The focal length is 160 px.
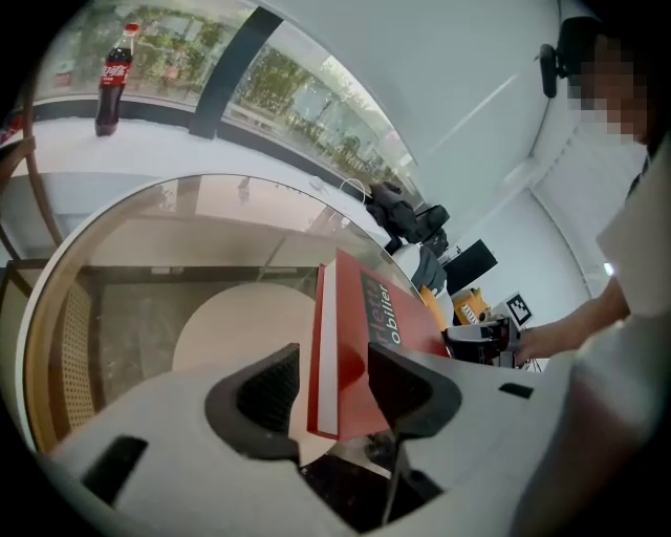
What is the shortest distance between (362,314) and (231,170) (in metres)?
0.425

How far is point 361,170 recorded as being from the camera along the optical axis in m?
0.793

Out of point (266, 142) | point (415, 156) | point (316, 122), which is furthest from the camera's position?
point (415, 156)

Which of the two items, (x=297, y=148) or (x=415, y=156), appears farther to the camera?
(x=415, y=156)

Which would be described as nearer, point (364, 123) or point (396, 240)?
point (364, 123)

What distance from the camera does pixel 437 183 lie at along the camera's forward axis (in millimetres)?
886

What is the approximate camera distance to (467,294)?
2.321 meters

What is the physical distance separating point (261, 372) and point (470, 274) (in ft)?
8.082

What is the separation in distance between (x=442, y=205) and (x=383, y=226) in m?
0.880

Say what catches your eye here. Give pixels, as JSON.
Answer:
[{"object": "book", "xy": [379, 314]}]

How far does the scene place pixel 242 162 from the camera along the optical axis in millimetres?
355

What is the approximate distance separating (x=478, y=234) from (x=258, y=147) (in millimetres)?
3481

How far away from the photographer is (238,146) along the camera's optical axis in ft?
1.263

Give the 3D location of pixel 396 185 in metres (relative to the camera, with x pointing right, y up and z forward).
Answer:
(0.378, 0.504, 0.853)

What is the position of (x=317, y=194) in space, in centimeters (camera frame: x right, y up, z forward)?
(-6.0, 26.5, 53.3)

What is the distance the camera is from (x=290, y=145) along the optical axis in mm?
532

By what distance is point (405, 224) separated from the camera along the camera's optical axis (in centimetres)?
79.9

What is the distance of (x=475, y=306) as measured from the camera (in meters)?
2.135
